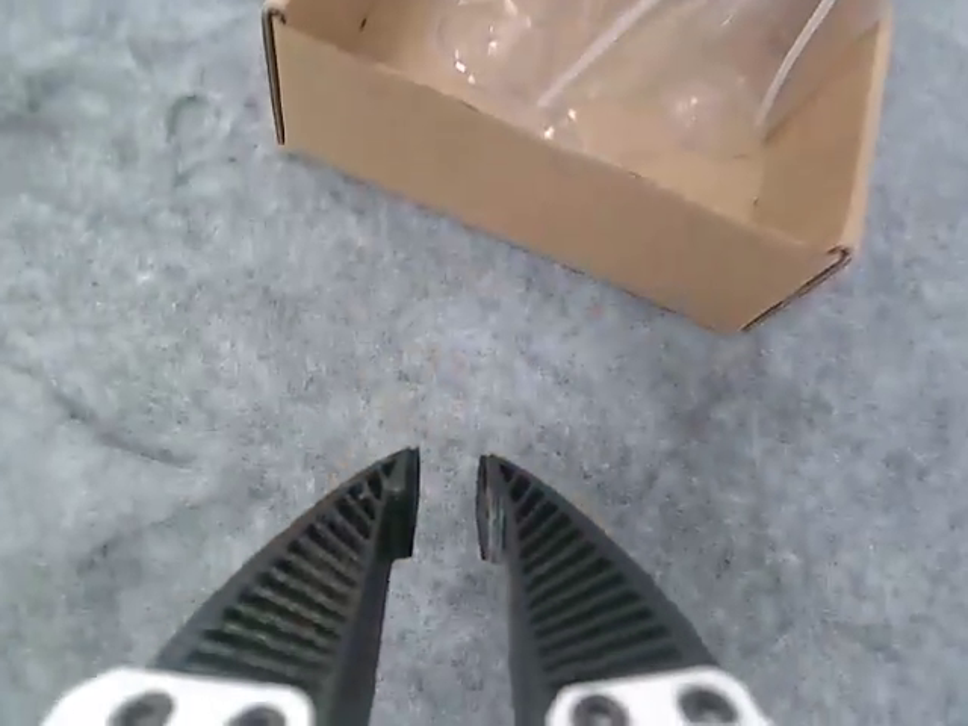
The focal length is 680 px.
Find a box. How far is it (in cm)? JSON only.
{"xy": [515, 182], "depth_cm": 18.9}
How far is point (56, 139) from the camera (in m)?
0.205
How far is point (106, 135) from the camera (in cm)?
20.8
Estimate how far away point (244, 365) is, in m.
0.190
